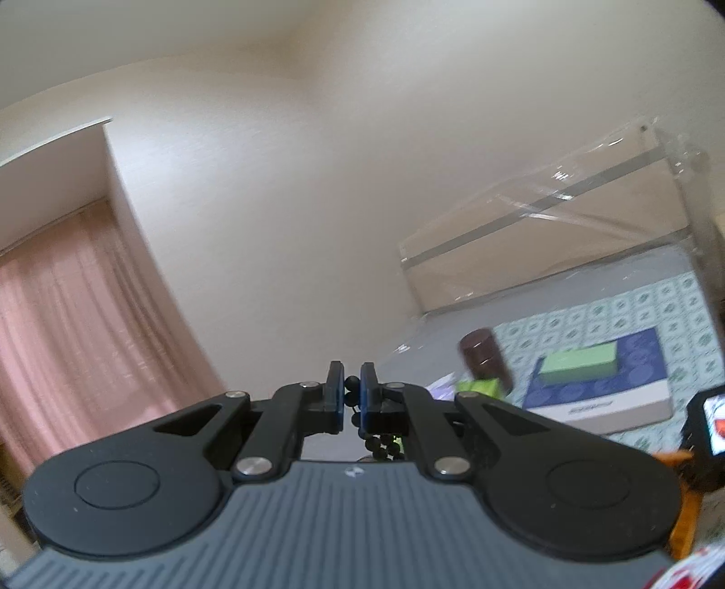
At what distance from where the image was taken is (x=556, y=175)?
119.5cm

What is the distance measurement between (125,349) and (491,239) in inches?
82.71

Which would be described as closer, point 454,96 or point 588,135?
point 588,135

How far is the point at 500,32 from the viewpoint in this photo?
110.2 centimetres

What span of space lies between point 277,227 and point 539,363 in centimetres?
127.9

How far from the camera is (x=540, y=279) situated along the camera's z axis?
140.8 cm

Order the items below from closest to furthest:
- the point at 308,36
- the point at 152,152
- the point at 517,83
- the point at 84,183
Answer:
the point at 517,83, the point at 152,152, the point at 84,183, the point at 308,36

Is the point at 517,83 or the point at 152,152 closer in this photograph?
the point at 517,83

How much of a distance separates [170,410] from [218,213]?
46.68 inches

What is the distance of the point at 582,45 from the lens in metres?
0.876

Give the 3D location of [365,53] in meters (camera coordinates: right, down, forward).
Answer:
(0.068, -1.353, 1.617)

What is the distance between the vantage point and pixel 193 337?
1249 mm

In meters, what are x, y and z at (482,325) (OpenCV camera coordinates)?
(0.550, 0.161, 1.366)

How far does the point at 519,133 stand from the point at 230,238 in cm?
138.1

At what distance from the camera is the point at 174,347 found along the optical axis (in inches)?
68.54

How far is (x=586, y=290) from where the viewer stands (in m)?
1.050

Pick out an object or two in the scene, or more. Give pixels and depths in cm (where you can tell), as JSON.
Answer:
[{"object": "bench", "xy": [680, 299]}, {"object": "black bead string", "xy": [351, 393]}, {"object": "blue-and-white box", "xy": [603, 390], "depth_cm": 52.7}]

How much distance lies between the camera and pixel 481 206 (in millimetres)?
1525
